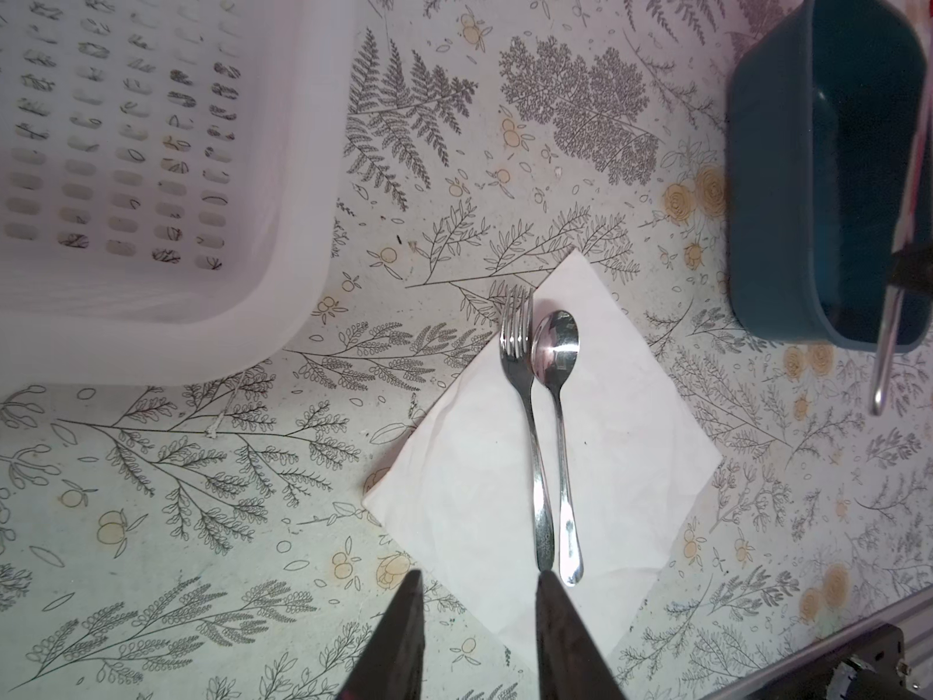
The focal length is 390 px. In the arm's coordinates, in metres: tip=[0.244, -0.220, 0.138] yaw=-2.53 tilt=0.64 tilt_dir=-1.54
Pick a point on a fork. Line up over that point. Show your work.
Fork: at (516, 326)
Spot straight below the gripper: (392, 486)
Gap right in the image: about 0.077 m
Gap up in the image: about 0.083 m
Image right, in the arm's axes = (cos(yaw), sin(yaw)) = (cos(-2.53), sin(-2.53)) = (-0.819, -0.574)
Image up, in the arm's axes = (-sin(yaw), cos(yaw)) = (0.574, -0.819)
Move = gap right * image right + gap up * image up = 0.077 * (-0.819, -0.574) + 0.083 * (0.574, -0.819) = (-0.015, -0.112) m
Goal = tip + move = (0.244, -0.220) + (-0.015, -0.112) = (0.229, -0.332) m
Distance to move = sqrt((-0.015)^2 + (-0.112)^2) = 0.113 m
Lined up before moving (within 0.02 m)? 0.113 >= 0.02, so no
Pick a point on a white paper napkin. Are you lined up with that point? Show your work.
White paper napkin: at (449, 501)
Spot straight below the gripper: (392, 486)
Gap right in the image: about 0.031 m
Gap up in the image: about -0.011 m
Image right, in the arm's axes = (cos(yaw), sin(yaw)) = (cos(-2.53), sin(-2.53)) = (-0.819, -0.574)
Image up, in the arm's axes = (-sin(yaw), cos(yaw)) = (0.574, -0.819)
Move = gap right * image right + gap up * image up = 0.031 * (-0.819, -0.574) + (-0.011) * (0.574, -0.819) = (-0.032, -0.009) m
Goal = tip + move = (0.244, -0.220) + (-0.032, -0.009) = (0.212, -0.229) m
Distance to move = sqrt((-0.032)^2 + (-0.009)^2) = 0.033 m
Lined up (within 0.02 m)? 0.033 >= 0.02, so no
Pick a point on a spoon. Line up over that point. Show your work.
Spoon: at (558, 336)
Spot straight below the gripper: (392, 486)
Gap right in the image: about 0.098 m
Gap up in the image: about 0.077 m
Image right, in the arm's axes = (cos(yaw), sin(yaw)) = (cos(-2.53), sin(-2.53)) = (-0.819, -0.574)
Image up, in the arm's axes = (-sin(yaw), cos(yaw)) = (0.574, -0.819)
Move = gap right * image right + gap up * image up = 0.098 * (-0.819, -0.574) + 0.077 * (0.574, -0.819) = (-0.036, -0.119) m
Goal = tip + move = (0.244, -0.220) + (-0.036, -0.119) = (0.208, -0.339) m
Distance to move = sqrt((-0.036)^2 + (-0.119)^2) = 0.124 m
Lined up before moving (within 0.02 m)? 0.124 >= 0.02, so no
